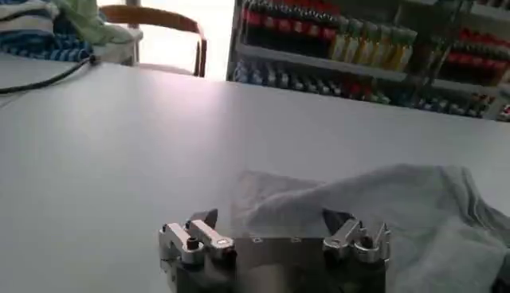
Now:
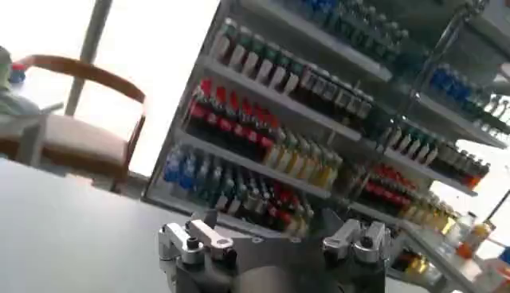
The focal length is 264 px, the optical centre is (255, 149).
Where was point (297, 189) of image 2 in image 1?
[369, 78]
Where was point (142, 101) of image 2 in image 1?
[195, 29]
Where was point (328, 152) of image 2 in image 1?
[399, 29]
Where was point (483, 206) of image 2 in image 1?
out of view
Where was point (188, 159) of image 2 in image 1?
[254, 73]
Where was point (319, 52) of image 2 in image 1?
out of view
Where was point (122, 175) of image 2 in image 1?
hidden
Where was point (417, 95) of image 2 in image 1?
out of view
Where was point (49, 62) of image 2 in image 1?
[107, 12]
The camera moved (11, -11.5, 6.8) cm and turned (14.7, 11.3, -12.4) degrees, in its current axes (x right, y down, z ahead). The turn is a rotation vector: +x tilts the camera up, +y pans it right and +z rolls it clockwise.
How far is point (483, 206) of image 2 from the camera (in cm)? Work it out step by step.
Same point in image 1: out of view, so can't triangulate
Estimated depth ~ 216.9 cm
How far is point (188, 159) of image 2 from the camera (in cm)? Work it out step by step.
Same point in image 1: (254, 73)
Lens distortion: small
Without the rotation = (254, 73) rotated by (-14.7, -11.3, 12.4) degrees = (211, 138)
Parallax in x = 211 - 188 = 23 px
Pixels from centre = 211 - 255 = -44 px
Depth = (focal length * move right - pixels from centre * move ahead) / parallax = (264 * 11 - (-44) * 6.8) / 23 = (2904 - (-299.2)) / 23 = 3203.2 / 23 = 139.3 cm
